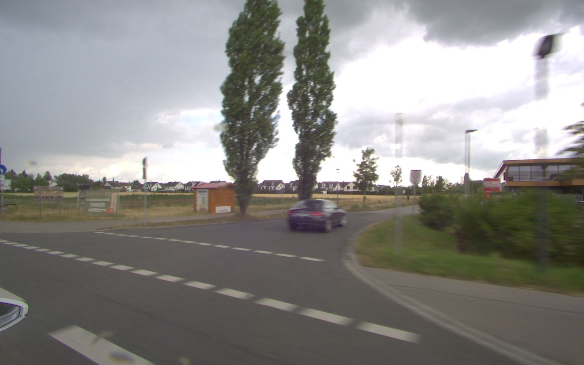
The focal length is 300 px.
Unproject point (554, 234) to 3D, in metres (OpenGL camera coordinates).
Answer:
(6.63, -1.13, -7.56)

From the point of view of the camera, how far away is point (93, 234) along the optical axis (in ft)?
36.8

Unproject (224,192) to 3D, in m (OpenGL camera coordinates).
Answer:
(-5.62, -0.37, -24.58)

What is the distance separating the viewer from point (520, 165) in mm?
58311

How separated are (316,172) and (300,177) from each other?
55.2 inches

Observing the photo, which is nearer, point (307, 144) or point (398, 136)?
point (398, 136)

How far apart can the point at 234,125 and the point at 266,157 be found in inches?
105

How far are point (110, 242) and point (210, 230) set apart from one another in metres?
4.51

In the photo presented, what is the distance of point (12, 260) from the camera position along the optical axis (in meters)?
6.48

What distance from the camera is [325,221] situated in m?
12.7

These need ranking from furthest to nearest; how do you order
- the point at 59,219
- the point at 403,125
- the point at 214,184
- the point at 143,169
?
the point at 214,184, the point at 59,219, the point at 143,169, the point at 403,125

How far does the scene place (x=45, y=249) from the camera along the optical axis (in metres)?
7.88

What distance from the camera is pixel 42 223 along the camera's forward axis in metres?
14.6

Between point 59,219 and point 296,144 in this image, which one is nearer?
point 59,219

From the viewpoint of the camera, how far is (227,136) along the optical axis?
61.3 feet

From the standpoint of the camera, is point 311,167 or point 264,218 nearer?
point 264,218

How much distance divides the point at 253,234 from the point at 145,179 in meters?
6.57

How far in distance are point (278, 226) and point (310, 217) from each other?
3.46 m

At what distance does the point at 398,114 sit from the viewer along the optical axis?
296 inches

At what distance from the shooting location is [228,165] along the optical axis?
17682 mm

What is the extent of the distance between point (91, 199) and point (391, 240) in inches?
824

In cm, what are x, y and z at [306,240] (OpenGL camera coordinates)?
(51, -182, -1086)

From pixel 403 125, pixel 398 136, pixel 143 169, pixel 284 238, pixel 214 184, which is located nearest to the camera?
pixel 398 136
